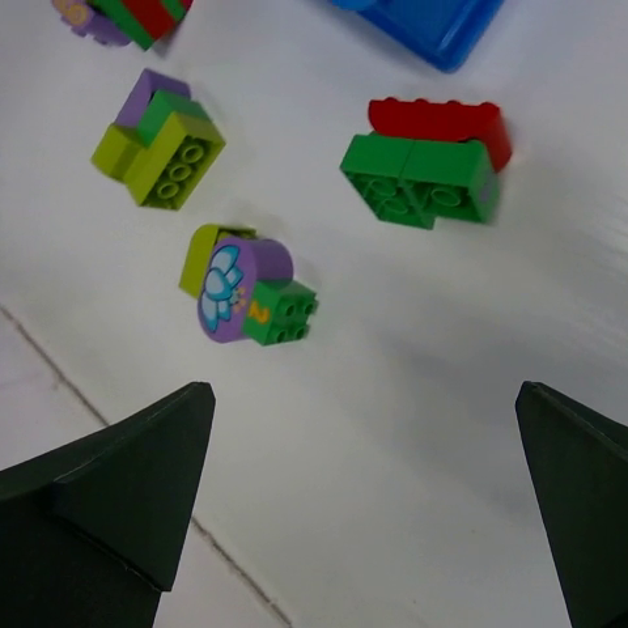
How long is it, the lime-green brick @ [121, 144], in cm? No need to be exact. 3 centimetres
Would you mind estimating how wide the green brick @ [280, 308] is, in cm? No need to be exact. 3 centimetres
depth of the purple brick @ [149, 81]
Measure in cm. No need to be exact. 31 centimetres
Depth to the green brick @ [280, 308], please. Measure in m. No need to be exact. 0.27 metres
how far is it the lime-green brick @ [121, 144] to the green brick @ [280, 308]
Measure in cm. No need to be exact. 15 centimetres
